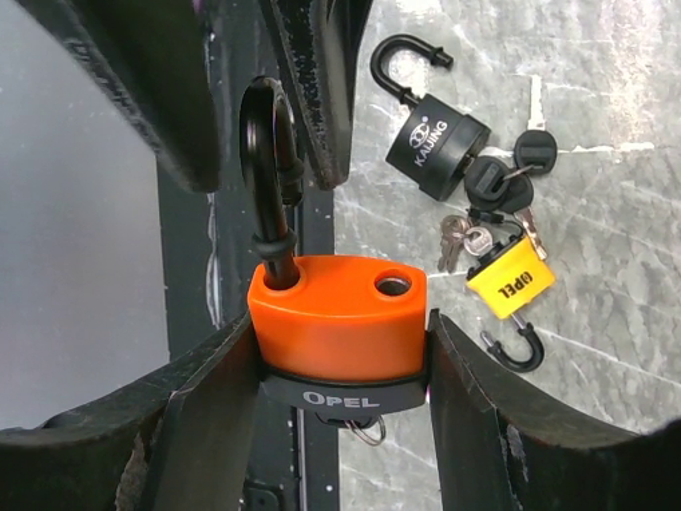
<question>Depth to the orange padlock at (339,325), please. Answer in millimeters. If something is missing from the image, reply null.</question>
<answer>116 millimetres.</answer>
